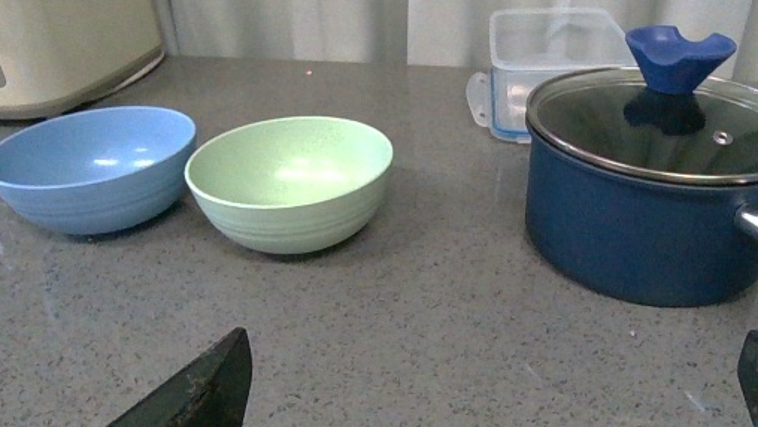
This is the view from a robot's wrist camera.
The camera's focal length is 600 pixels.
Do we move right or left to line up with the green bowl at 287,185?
Easy: left.
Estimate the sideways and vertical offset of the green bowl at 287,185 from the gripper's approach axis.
Move 4.7 in left and 5.3 in down.
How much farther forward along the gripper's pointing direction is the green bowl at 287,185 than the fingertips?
12.5 in forward.
